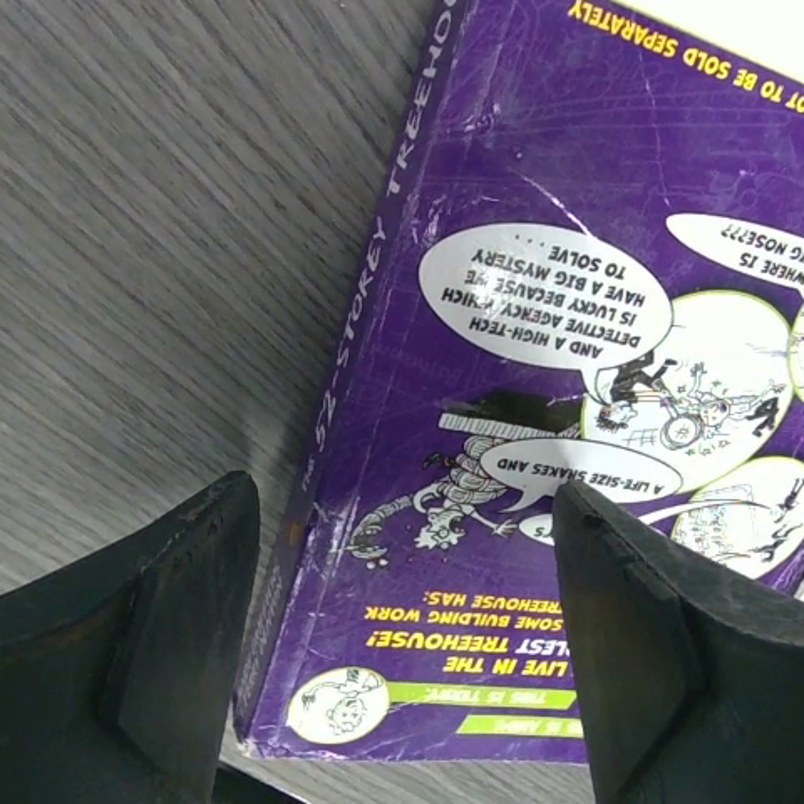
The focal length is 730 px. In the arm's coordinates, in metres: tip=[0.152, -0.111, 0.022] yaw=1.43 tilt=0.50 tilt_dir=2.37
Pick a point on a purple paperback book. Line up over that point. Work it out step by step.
Purple paperback book: at (736, 201)
Spot straight below the gripper: (401, 493)
Offset right in the image ≈ 0.058 m
Offset up in the image ≈ 0.058 m
Image right, in the arm's axes = (cos(yaw), sin(yaw)) = (cos(1.43), sin(1.43)) = (0.140, 0.990)
Image up, in the arm's axes = (-sin(yaw), cos(yaw)) = (-0.990, 0.140)
Move = offset right * image right + offset up * image up = 0.058 * (0.140, 0.990) + 0.058 * (-0.990, 0.140) = (-0.049, 0.066) m
Goal = tip + move = (0.152, -0.111) + (-0.049, 0.066) = (0.103, -0.045) m
Length of the move = sqrt((-0.049)^2 + 0.066^2) = 0.082 m
Lined up to begin with (within 0.02 m)? 0.082 >= 0.02, so no
